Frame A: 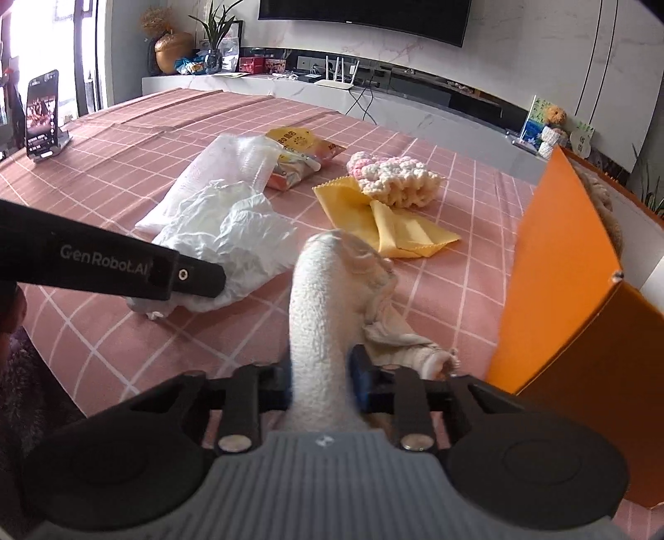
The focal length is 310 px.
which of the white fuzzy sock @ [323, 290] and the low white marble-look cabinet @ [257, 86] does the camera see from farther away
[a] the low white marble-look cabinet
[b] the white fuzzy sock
[a]
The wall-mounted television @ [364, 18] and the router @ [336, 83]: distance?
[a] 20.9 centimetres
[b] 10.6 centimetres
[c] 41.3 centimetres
[c]
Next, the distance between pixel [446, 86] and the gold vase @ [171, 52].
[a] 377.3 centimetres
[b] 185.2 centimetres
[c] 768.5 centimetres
[b]
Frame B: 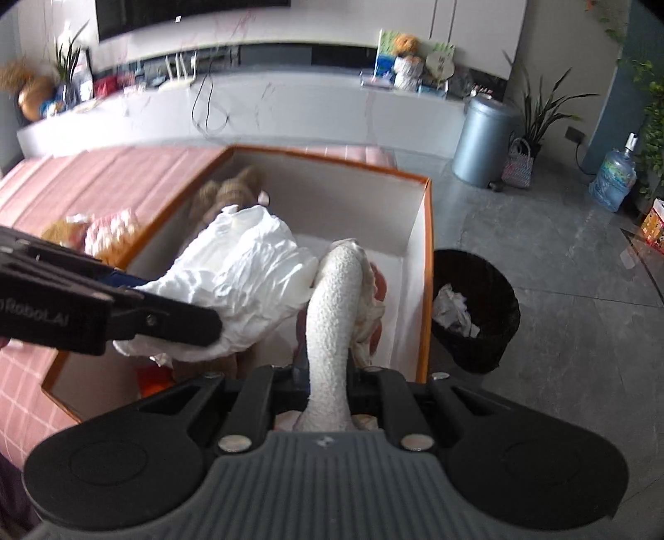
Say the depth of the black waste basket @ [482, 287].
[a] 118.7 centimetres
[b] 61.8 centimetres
[b]
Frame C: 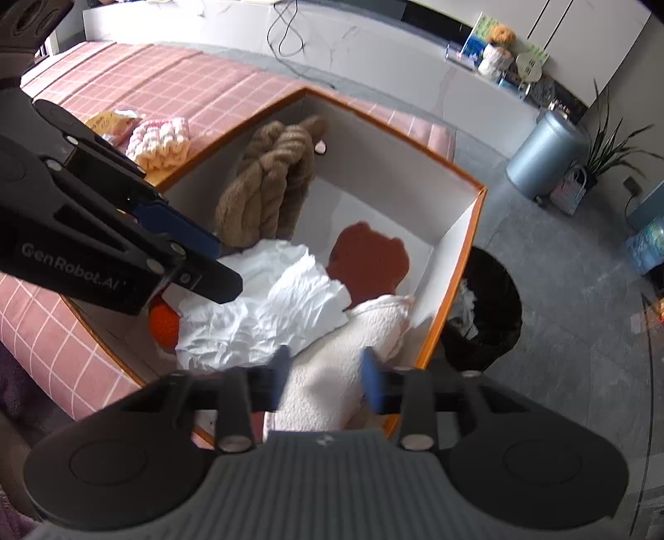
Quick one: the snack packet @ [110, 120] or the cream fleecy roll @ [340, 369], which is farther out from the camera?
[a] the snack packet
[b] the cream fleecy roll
[a]
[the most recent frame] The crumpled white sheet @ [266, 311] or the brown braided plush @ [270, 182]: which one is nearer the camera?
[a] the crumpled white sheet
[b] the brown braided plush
[a]
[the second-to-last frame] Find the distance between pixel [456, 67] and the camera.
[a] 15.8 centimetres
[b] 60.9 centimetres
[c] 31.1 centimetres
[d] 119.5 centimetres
[d]
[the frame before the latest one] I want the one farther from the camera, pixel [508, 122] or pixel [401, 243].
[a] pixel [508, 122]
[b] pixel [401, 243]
[a]
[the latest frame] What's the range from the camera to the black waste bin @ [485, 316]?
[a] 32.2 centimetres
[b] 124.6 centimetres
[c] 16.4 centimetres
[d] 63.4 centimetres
[d]
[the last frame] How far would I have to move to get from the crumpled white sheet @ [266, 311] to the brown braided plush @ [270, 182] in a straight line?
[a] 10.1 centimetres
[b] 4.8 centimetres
[a]
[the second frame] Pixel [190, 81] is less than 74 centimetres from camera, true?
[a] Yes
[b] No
[b]
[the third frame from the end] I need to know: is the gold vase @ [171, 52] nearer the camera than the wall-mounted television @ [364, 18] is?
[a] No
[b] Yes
[a]
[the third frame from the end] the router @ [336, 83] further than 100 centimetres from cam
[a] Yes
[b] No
[a]
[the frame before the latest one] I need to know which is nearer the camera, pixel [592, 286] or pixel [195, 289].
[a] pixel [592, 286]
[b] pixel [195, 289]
[b]
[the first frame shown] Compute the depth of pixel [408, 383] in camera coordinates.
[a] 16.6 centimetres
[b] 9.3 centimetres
[b]
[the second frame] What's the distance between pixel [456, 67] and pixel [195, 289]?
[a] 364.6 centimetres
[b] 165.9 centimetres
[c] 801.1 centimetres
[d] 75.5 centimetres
[b]
